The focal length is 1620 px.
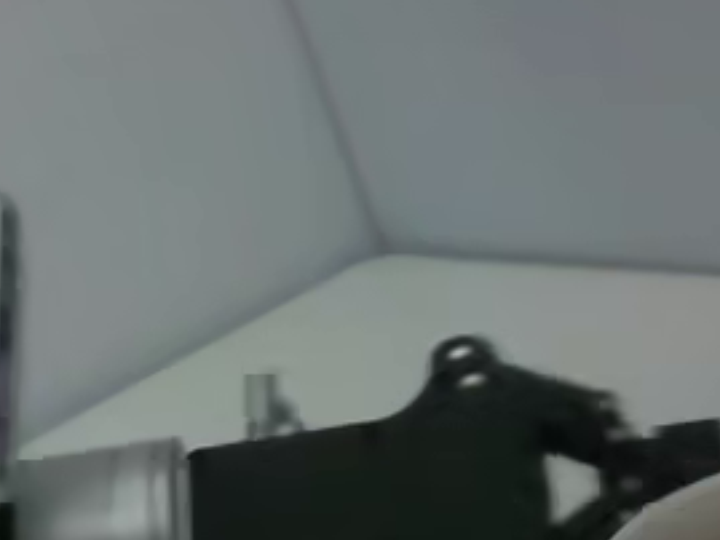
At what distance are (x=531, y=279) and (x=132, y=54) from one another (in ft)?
0.870

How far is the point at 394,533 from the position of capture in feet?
1.388

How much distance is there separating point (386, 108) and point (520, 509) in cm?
53.6

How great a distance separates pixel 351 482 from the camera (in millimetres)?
430

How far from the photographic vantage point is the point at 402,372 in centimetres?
80.3

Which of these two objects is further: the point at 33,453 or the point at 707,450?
the point at 33,453

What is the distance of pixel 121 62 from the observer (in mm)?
935

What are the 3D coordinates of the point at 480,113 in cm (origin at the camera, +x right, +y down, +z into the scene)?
(6.2, -8.2, 86.9)

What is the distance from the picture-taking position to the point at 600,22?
76.4 cm

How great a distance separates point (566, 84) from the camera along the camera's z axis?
0.803 metres

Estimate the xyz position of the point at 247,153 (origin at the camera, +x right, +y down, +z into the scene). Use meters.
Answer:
(-0.068, -0.070, 0.980)

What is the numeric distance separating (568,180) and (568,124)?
34 millimetres

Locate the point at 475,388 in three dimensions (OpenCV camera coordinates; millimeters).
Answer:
(31, 32, 440)

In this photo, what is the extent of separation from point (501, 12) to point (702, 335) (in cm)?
19.9

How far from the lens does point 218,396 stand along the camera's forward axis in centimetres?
87.4

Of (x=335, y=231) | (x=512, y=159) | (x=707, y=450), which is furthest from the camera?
(x=335, y=231)

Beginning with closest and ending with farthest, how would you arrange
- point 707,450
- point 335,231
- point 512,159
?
point 707,450
point 512,159
point 335,231

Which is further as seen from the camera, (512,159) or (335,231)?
(335,231)

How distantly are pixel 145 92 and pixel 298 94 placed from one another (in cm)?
9.9

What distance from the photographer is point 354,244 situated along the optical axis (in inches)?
40.22

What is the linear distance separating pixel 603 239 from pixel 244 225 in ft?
0.796

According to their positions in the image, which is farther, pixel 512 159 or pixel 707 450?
pixel 512 159

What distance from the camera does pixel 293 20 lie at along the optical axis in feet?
3.225
